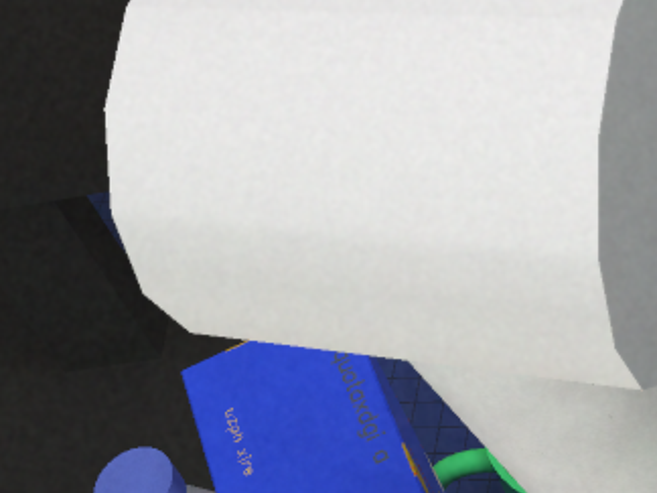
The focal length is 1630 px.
depth reading for the point at (130, 382) - 848 millimeters.
deeper object, the point at (11, 283) vs the point at (114, 173) - The point at (11, 283).
estimated depth of the point at (522, 35) - 209 millimeters.
depth to the point at (98, 431) - 834 millimeters.
the point at (90, 406) depth from viewpoint - 846 millimeters.
the point at (43, 317) depth from viewpoint - 832 millimeters.
